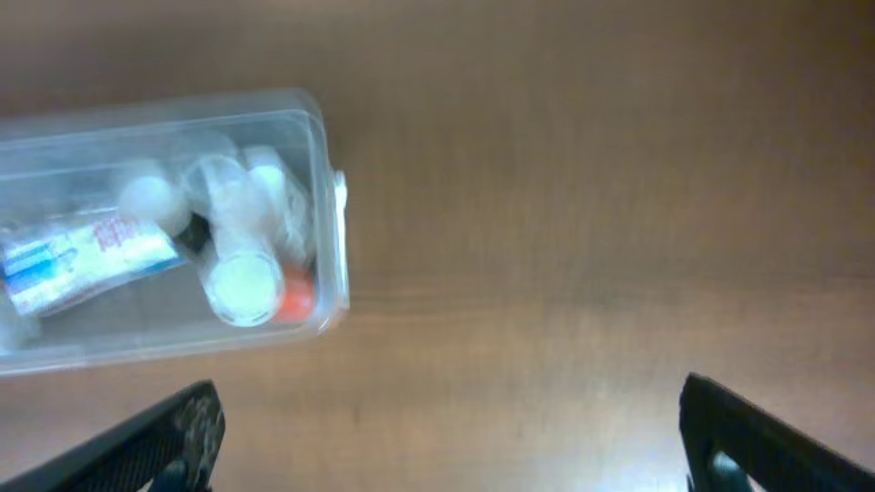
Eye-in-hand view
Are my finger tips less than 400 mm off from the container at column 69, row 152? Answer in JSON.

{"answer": true}

